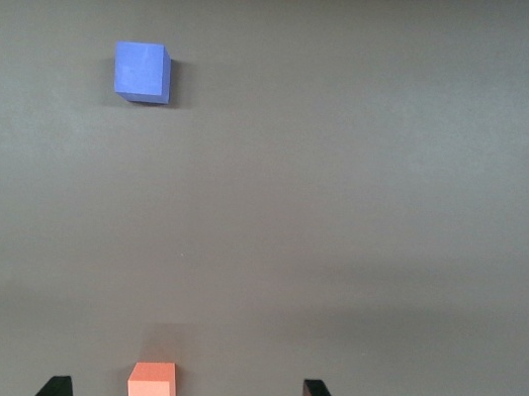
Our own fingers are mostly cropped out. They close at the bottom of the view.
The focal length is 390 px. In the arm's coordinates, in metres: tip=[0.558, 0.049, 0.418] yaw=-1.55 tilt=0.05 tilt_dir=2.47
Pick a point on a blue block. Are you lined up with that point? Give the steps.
Blue block: pixel (144, 65)
Going straight down, the gripper lands at: (215, 241)
Error right in the picture: about -0.084 m
Error up in the picture: about 0.231 m
Picture right, in the arm's axes = (cos(yaw), sin(yaw)) = (cos(-1.55), sin(-1.55)) = (0.021, -1.000)
Picture up, in the arm's axes = (-sin(yaw), cos(yaw)) = (1.000, 0.021)
Move = error right * picture right + error up * picture up = -0.084 * (0.021, -1.000) + 0.231 * (1.000, 0.021) = (0.229, 0.089) m
Goal = tip + move = (0.558, 0.049) + (0.229, 0.089) = (0.787, 0.138) m
Length of the move = sqrt(0.229^2 + 0.089^2) = 0.246 m
Lined up (within 0.02 m)? 0.246 >= 0.02, so no
